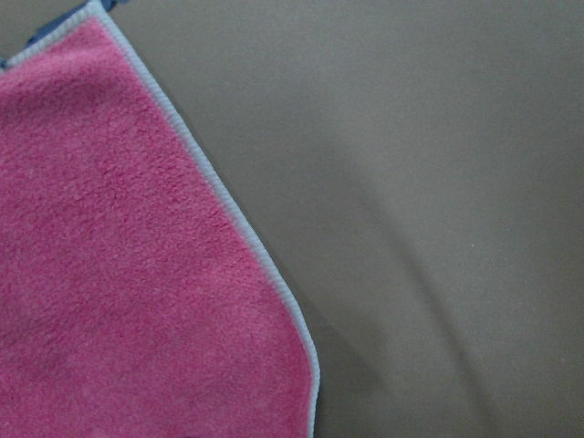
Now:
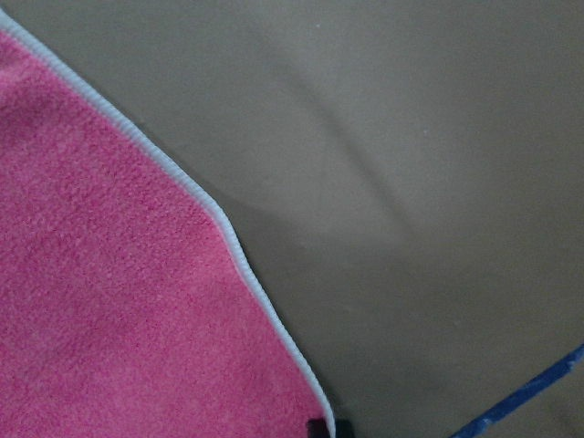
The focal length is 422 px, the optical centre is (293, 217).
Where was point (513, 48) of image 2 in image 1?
out of view
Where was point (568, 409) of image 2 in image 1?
out of view
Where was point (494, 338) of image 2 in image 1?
out of view
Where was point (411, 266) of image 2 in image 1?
out of view
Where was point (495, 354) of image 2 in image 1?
out of view
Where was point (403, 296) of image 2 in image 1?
out of view
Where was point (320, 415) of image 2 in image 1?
out of view
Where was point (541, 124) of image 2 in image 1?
out of view
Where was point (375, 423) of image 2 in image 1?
out of view
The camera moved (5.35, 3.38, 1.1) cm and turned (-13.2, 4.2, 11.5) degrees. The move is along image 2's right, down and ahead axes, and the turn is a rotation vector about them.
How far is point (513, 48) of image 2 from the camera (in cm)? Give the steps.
In image 1: out of view, so can't triangulate
Estimated depth ≈ 19.2 cm
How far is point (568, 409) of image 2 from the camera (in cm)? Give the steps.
In image 1: out of view, so can't triangulate
Estimated depth ≈ 23.4 cm
